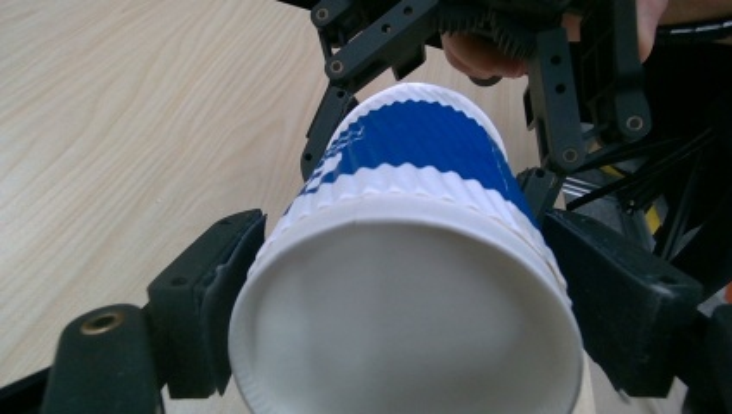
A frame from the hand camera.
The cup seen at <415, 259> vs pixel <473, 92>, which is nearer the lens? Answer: The cup seen at <415, 259>.
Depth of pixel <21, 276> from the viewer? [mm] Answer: 194 mm.
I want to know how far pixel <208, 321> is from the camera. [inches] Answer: 2.7 in.
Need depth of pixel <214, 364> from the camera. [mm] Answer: 73 mm.
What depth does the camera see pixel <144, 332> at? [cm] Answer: 6.1 cm.
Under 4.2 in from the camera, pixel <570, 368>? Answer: Yes.
